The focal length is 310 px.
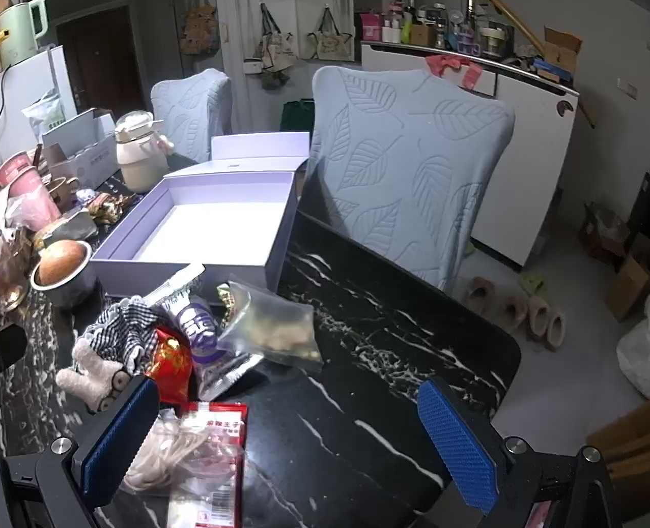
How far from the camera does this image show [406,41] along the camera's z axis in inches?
51.37

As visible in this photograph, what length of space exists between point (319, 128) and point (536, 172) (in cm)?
112.7

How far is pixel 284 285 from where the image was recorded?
1.143ft

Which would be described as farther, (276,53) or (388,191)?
(276,53)

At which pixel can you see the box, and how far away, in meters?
(194, 232), 0.420 meters

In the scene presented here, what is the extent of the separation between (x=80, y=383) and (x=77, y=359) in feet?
0.068

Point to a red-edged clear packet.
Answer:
[206, 477]

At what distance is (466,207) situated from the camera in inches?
20.55

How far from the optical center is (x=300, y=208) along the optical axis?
0.732 meters

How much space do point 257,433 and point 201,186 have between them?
0.389 m

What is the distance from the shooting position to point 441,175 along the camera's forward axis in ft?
1.757

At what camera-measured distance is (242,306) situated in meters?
0.250

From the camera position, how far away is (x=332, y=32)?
2.029 meters

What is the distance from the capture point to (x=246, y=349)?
0.244 m

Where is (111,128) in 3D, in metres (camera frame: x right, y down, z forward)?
(-0.543, -0.372, 0.627)

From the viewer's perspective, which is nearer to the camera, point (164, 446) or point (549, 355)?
point (164, 446)

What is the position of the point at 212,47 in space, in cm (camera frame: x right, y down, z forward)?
(-73.0, -154.4, 170.7)

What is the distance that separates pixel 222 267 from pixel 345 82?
1.751ft

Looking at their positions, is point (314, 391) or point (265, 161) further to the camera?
point (265, 161)
